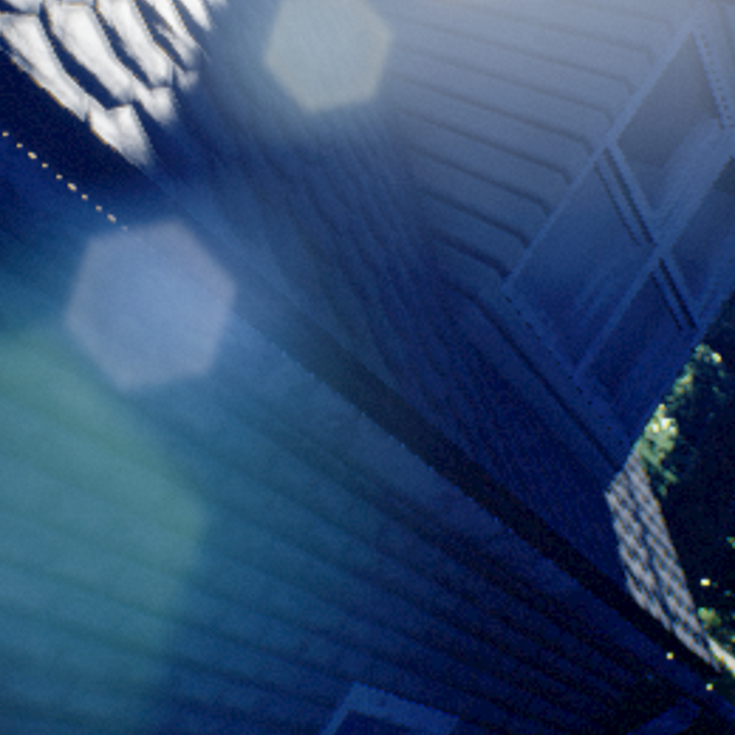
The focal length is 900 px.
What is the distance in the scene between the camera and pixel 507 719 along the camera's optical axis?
509 cm

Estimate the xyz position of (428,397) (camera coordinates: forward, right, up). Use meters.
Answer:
(2.87, 0.17, -0.06)

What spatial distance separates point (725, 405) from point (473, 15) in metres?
32.6

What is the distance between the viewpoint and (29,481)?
2179 millimetres

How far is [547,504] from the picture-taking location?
151 inches

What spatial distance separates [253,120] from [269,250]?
16.8 inches

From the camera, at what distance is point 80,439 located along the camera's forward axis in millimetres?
2226

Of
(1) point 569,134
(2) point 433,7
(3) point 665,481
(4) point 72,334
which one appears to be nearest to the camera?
(4) point 72,334

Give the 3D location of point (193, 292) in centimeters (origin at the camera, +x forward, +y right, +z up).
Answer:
(164, -32, 14)

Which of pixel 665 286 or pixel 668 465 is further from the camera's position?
pixel 668 465

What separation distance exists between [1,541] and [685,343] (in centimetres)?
402

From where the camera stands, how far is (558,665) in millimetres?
5283

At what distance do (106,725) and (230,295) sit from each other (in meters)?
1.46

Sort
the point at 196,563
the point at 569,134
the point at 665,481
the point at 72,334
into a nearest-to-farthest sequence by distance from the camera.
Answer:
the point at 72,334, the point at 196,563, the point at 569,134, the point at 665,481

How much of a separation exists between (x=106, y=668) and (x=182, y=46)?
1743 millimetres

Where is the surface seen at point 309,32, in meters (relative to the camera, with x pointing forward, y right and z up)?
(3.17, -0.21, 1.24)

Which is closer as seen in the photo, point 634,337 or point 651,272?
point 651,272

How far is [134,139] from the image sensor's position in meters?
1.66

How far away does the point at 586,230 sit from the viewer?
583cm

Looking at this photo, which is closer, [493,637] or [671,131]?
[493,637]

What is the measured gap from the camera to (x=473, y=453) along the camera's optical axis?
3.11 meters

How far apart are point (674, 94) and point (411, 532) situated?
3.32 meters

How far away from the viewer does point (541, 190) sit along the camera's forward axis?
360 centimetres
